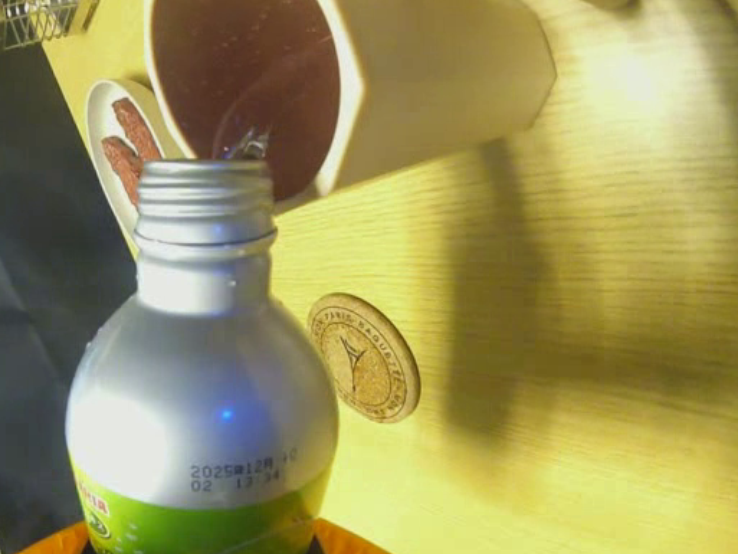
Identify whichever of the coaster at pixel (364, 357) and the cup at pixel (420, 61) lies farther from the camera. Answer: the coaster
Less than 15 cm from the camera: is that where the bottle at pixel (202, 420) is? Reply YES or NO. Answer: YES
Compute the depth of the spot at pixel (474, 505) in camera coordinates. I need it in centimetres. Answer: 32.2 cm
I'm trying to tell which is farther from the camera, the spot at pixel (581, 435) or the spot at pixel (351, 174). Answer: the spot at pixel (581, 435)
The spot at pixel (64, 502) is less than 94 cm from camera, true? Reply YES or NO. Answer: YES
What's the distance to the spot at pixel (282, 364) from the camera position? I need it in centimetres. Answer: 8.9 cm
